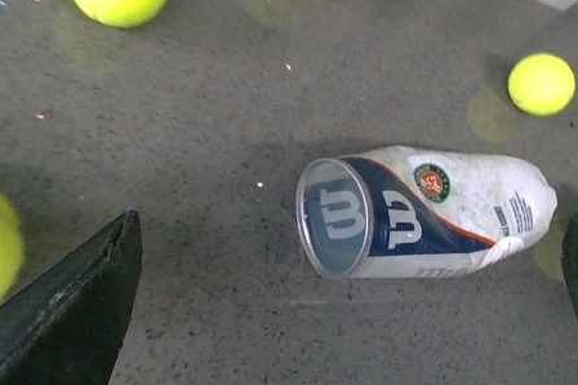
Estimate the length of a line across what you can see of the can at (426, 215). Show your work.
Physical size ≈ 8.7 cm
Edges: (426, 150), (426, 277)
Size in the image = 277 - 150 = 127 px
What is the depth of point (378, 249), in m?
0.303
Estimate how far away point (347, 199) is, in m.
0.327
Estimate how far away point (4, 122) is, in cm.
29.6
